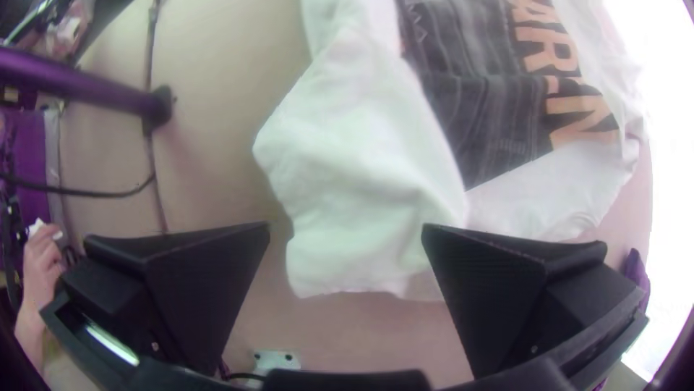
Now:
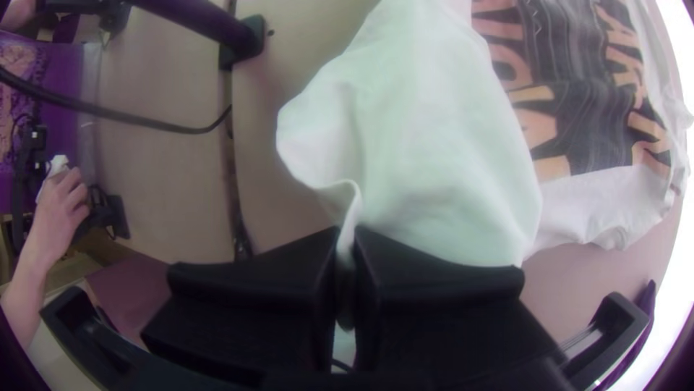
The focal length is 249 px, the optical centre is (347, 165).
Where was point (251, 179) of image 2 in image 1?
[179, 230]
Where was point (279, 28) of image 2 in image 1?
[180, 94]
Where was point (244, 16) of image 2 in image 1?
[155, 87]
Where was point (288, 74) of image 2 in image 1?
[193, 134]
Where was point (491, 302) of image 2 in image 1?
on the gripper
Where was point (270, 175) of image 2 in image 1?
[191, 226]
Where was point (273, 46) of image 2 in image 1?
[179, 111]
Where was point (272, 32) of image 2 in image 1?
[176, 98]
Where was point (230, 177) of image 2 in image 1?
[164, 230]
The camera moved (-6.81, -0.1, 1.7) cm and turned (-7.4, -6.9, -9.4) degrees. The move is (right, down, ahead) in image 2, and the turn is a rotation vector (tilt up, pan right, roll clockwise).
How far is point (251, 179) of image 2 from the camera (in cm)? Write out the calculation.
Match in image 1: (179, 230)
Lens distortion: too large to triangulate
Estimated depth ≈ 22.0 cm
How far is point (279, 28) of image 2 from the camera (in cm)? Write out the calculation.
Match in image 1: (180, 94)
Lens distortion: too large to triangulate
Estimated depth ≈ 20.2 cm
